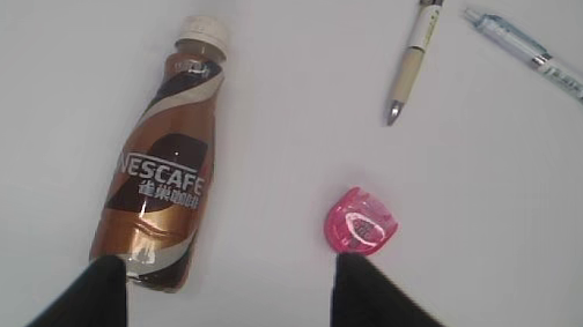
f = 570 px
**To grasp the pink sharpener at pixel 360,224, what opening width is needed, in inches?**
Roughly 1.4 inches.

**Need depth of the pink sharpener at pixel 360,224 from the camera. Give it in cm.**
About 34.5 centimetres.

